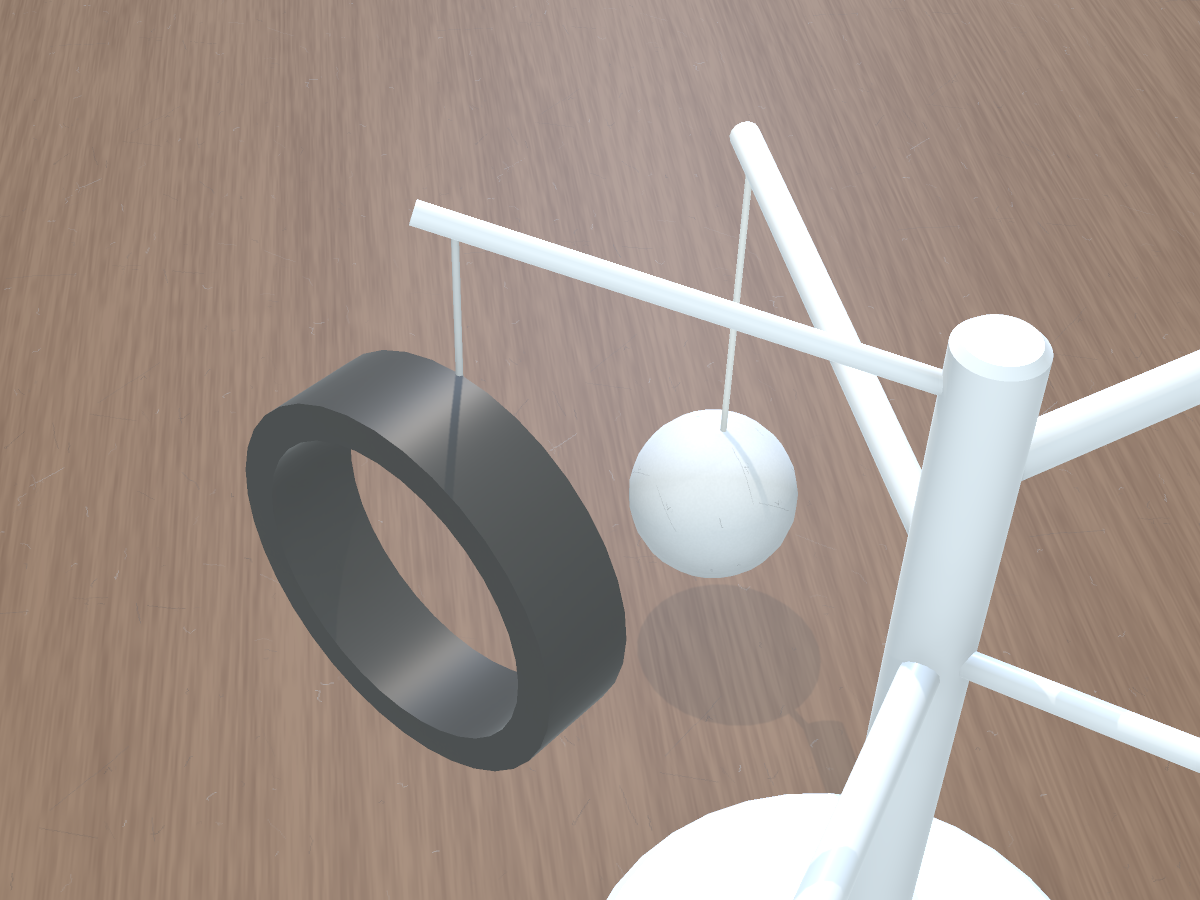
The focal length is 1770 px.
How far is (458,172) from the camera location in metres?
0.848

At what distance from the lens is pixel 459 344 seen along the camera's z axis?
0.359 m

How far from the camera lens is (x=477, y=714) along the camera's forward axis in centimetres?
40.1

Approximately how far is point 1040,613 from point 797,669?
0.315 feet

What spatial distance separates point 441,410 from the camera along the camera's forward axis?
1.171 ft

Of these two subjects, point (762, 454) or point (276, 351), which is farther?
point (276, 351)

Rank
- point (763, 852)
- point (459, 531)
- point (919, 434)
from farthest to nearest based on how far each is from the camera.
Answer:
point (919, 434)
point (763, 852)
point (459, 531)

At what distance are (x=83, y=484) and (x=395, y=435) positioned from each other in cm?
36.9

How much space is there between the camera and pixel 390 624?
0.421m

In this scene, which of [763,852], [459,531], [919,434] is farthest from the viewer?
[919,434]

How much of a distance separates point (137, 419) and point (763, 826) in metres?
0.312

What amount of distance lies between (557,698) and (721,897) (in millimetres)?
202

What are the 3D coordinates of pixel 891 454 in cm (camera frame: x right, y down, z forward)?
(6.7, 0.1, 41.0)

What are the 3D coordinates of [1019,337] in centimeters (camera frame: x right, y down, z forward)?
(8.2, -2.2, 34.4)

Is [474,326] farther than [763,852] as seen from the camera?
Yes

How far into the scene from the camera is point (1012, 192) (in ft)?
2.786

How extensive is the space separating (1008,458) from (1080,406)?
3.3 centimetres

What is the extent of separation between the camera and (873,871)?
1.472ft

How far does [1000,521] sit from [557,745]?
0.869ft

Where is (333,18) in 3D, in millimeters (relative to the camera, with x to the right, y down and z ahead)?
(-144, -233, 954)

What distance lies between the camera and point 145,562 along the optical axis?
65.4cm

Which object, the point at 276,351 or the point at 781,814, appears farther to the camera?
the point at 276,351

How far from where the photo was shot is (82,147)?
855 mm
